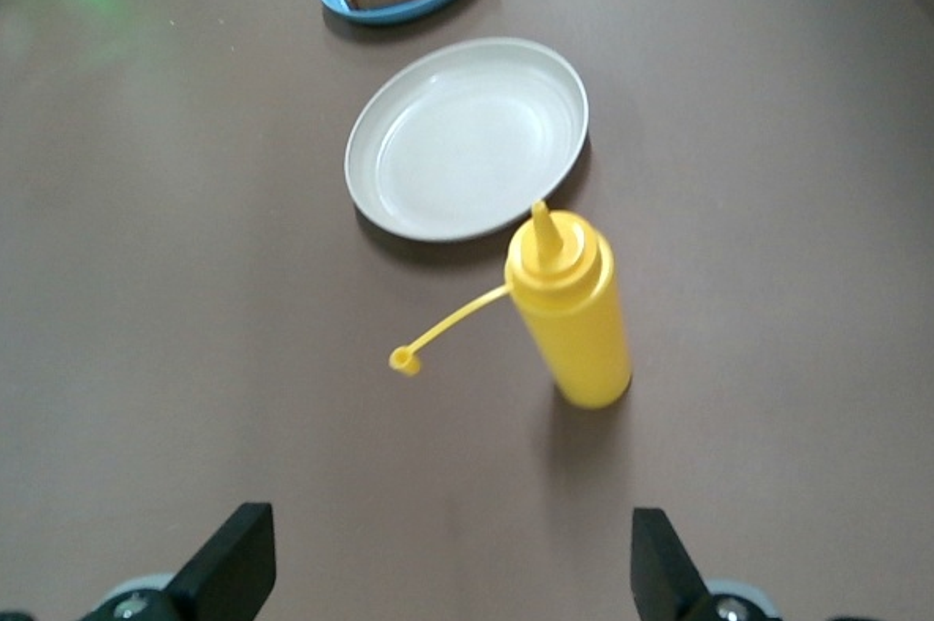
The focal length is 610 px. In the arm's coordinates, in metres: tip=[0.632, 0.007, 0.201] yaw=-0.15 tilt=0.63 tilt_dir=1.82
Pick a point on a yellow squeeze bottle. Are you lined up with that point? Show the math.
Yellow squeeze bottle: pixel (560, 284)
Spot straight below the gripper: (578, 558)
Offset right in the picture ≈ 0.023 m, after correcting for the viewing angle (in raw pixels, the point is left of the landing spot)
Offset up in the picture ≈ 0.095 m
Picture right, in the arm's axes = (cos(yaw), sin(yaw)) = (cos(-0.15), sin(-0.15)) = (0.989, -0.149)
Picture up, in the arm's axes = (-sin(yaw), cos(yaw)) = (0.149, 0.989)
Move = offset right · picture right + offset up · picture up = 0.023 · (0.989, -0.149) + 0.095 · (0.149, 0.989) = (0.037, 0.091) m
New position = tip + move = (0.632, 0.007) + (0.037, 0.091) = (0.669, 0.098) m
Length of the move = √(0.037² + 0.091²) = 0.098 m
Lined up (within 0.02 m)? 0.098 ≥ 0.02, so no
